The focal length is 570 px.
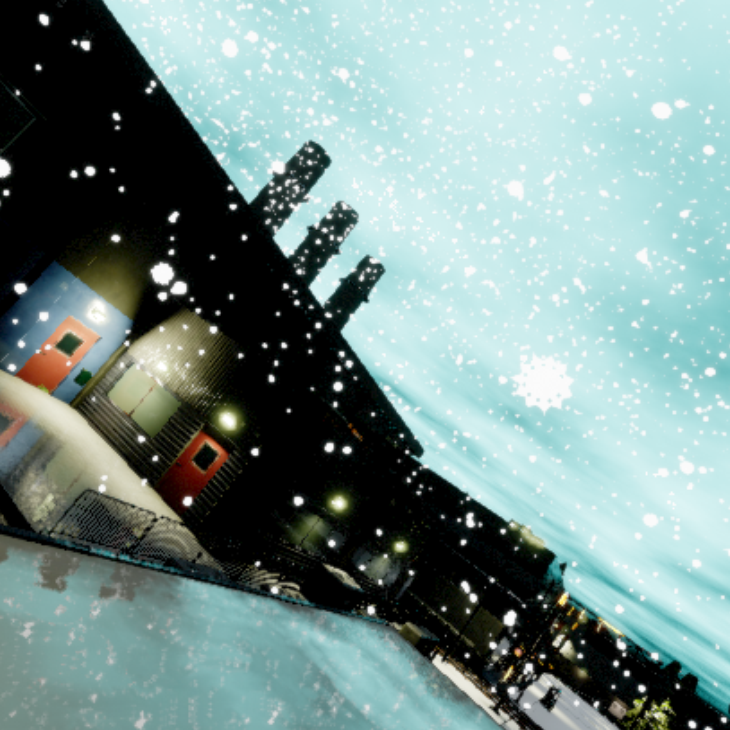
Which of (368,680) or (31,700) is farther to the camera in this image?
(368,680)

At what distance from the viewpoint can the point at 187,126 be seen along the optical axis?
17.0 metres

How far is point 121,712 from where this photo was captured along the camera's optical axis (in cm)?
210

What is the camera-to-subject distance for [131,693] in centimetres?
226

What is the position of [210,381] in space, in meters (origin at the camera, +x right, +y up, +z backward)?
(-4.90, -0.50, -17.85)

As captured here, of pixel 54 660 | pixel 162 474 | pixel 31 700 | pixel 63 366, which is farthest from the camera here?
pixel 63 366

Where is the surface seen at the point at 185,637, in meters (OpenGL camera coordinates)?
(-0.97, -1.46, -3.07)

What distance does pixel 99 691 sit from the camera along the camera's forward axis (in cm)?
212

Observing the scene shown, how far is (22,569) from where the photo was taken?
2495 mm

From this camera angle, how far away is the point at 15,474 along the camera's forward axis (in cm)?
1042

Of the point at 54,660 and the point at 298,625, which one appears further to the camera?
the point at 298,625

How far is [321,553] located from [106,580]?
18.6m

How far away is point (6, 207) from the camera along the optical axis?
1515cm

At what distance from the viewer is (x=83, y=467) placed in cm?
1389

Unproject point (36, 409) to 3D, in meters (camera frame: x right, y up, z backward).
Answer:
(-9.17, -1.24, -15.62)

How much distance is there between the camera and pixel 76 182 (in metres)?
16.2

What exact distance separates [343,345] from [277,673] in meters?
25.4

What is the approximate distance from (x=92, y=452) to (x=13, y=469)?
17.2 ft

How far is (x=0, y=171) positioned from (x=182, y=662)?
4943 mm

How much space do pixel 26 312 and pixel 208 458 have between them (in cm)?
682

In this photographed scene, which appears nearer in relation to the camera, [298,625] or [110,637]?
[110,637]

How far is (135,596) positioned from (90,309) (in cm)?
1712

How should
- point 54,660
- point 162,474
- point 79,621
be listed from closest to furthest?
point 54,660
point 79,621
point 162,474
